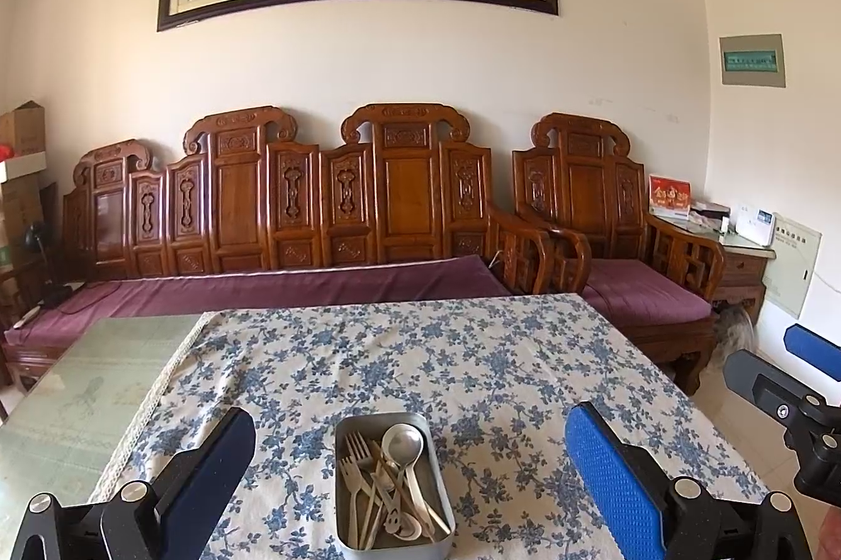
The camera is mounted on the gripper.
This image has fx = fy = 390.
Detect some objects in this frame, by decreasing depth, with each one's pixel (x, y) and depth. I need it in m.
wooden armchair: [656, 281], 1.340 m
silver fork: [360, 452], 0.500 m
silver spoon: [403, 443], 0.498 m
silver fork: [354, 481], 0.450 m
silver spoon: [405, 527], 0.382 m

